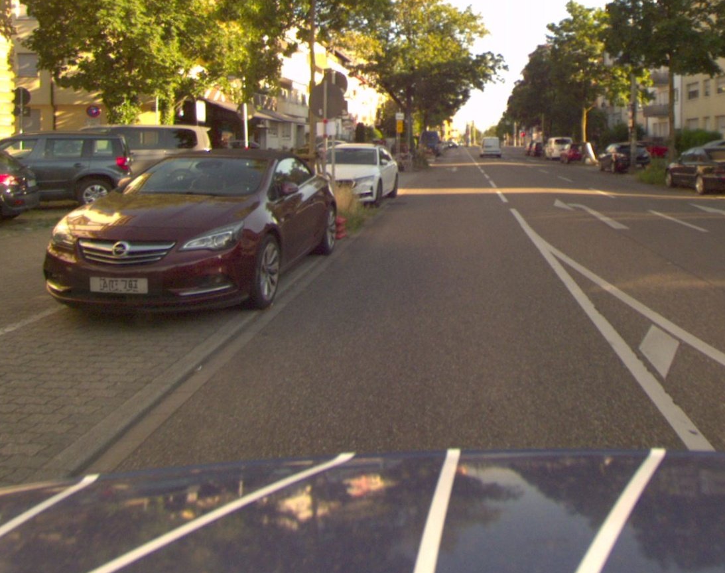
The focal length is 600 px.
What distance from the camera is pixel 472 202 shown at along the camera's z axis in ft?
50.2

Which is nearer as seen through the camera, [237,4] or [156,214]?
[156,214]

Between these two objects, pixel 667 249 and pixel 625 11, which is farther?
pixel 625 11

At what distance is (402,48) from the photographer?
31737 millimetres

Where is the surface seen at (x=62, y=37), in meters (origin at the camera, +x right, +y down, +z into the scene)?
(-8.97, -7.59, 18.73)

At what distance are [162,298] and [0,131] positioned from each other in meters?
16.1

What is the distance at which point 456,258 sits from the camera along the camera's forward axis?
27.7 feet

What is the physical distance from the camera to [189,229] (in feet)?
18.0

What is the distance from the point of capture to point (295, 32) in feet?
37.7

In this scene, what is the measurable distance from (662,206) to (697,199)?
2581 millimetres

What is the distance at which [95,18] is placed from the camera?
1759cm

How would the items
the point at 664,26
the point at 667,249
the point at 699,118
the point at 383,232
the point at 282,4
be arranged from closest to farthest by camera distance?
the point at 667,249 → the point at 282,4 → the point at 383,232 → the point at 664,26 → the point at 699,118

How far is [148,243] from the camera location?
5.29 metres

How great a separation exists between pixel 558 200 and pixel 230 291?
11586mm

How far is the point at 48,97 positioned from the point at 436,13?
66.8 feet

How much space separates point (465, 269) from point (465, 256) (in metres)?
0.97

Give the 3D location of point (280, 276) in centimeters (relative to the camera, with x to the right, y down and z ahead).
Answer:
(-77, -13, 646)

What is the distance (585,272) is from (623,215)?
5798 millimetres

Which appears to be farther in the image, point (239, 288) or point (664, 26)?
point (664, 26)

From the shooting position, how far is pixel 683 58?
677 inches

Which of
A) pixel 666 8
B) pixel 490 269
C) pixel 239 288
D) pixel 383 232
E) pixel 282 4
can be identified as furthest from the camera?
pixel 666 8

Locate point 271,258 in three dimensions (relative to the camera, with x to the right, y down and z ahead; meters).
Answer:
(-0.81, -0.30, 6.10)

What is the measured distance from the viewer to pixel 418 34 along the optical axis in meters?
33.2
